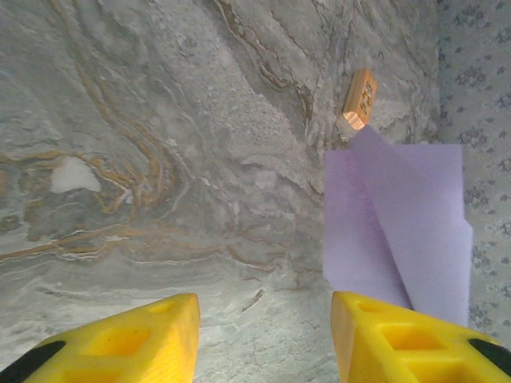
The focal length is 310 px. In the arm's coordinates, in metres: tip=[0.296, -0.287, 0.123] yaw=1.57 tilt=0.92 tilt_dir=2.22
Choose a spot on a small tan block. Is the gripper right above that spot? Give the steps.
Small tan block: pixel (360, 99)
Spot straight below the gripper: (121, 265)
Gap right in the picture ≈ 0.231 m
Gap up in the picture ≈ 0.143 m
Picture right, in the arm's axes = (cos(yaw), sin(yaw)) = (cos(1.57), sin(1.57)) = (0.001, 1.000)
Picture up, in the arm's axes = (-sin(yaw), cos(yaw)) = (-1.000, 0.001)
Move = gap right × picture right + gap up × picture up = 0.231 × (0.001, 1.000) + 0.143 × (-1.000, 0.001) = (-0.143, 0.231) m
Goal = tip + move = (0.296, -0.287) + (-0.143, 0.231) = (0.153, -0.056) m
Distance to move = √((-0.143)² + 0.231²) = 0.272 m
Lined up (within 0.02 m)? 0.272 ≥ 0.02, so no
